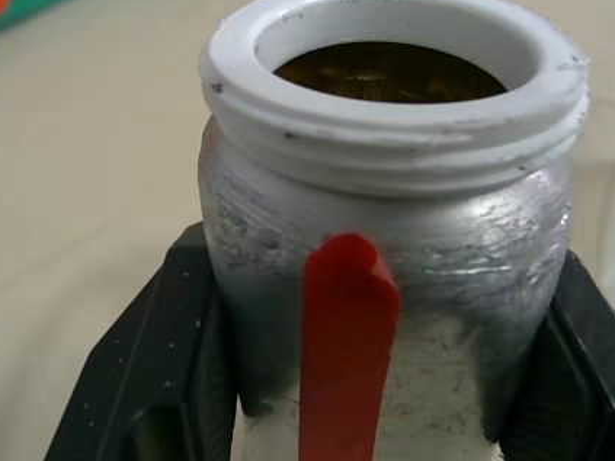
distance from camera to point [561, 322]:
67mm.
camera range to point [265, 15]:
67mm.
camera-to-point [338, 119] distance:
53mm.
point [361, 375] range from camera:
63mm.
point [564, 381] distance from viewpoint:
64mm.
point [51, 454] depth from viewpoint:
60mm.
